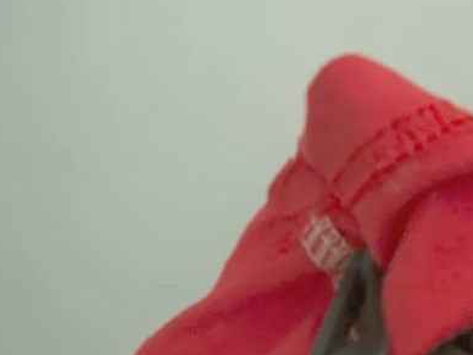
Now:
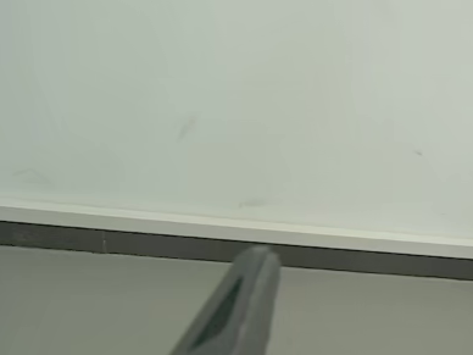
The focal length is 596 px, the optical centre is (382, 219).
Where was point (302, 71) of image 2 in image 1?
[5, 255]
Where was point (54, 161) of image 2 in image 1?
out of view
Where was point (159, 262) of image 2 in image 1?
out of view
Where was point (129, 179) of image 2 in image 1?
out of view
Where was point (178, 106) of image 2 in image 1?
out of view
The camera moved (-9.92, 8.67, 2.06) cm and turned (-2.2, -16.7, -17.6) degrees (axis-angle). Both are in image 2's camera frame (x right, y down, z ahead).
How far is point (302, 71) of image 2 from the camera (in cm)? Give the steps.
In image 1: (5, 255)
Lens distortion: too large to triangulate
Depth by eye ≈ 65.9 cm
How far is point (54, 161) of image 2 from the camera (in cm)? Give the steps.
In image 1: out of view, so can't triangulate
Depth by eye ≈ 69.9 cm
